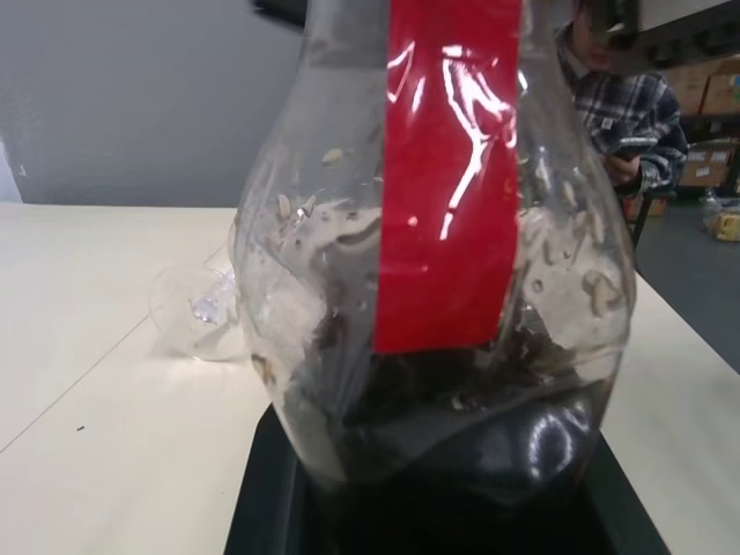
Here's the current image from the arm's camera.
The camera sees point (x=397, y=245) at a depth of 2.6 inches.
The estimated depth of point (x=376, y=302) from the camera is 2.6 inches.
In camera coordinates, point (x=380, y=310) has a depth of 2.6 inches.
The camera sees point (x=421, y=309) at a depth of 2.6 inches.
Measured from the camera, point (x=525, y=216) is 2.9 inches away.
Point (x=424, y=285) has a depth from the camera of 2.6 inches.
